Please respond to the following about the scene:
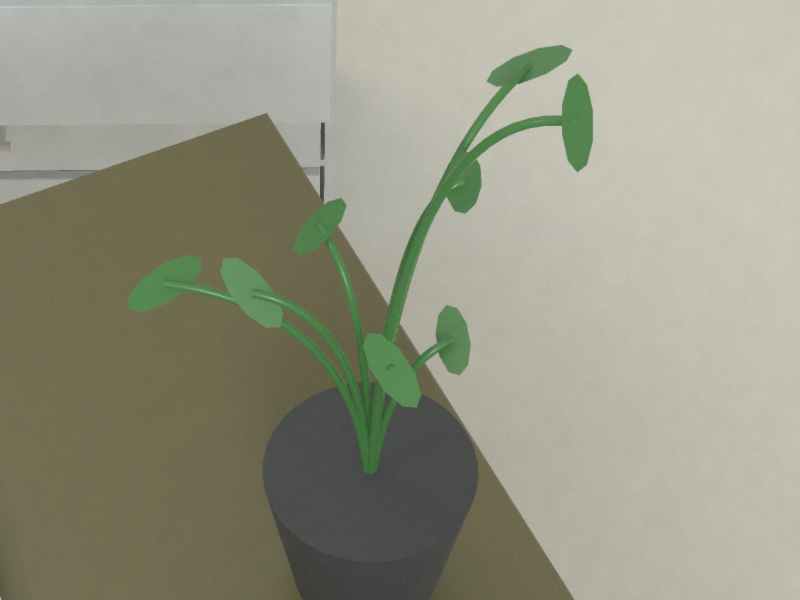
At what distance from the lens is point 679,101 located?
2645 millimetres

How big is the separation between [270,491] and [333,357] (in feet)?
0.572

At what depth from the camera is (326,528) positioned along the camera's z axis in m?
1.066

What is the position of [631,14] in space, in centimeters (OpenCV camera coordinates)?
(27.1, -33.5, 272.8)

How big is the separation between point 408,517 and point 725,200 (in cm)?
153.9

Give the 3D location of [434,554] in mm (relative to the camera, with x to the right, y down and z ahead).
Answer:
(16, 118, 1075)

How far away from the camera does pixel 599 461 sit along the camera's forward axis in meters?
2.334

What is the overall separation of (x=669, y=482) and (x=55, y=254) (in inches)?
45.63

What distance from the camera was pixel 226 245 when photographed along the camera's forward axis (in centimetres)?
128.6

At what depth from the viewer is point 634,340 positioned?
2431 mm

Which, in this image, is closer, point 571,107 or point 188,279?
point 571,107

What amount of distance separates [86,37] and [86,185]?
1.948 ft

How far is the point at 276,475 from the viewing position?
1.083m

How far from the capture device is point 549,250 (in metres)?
2.502

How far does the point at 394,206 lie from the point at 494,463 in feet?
1.147

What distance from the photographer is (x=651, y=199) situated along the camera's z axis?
8.372 ft

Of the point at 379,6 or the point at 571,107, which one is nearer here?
the point at 571,107

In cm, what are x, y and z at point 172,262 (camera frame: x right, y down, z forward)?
(-9.8, -1.6, 100.0)

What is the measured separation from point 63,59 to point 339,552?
928mm

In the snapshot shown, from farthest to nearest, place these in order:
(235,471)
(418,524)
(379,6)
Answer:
(379,6) → (235,471) → (418,524)

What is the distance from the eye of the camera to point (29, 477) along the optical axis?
46.71 inches

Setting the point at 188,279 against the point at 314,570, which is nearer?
the point at 188,279

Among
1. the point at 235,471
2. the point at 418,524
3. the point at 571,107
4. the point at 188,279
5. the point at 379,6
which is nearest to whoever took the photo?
the point at 571,107
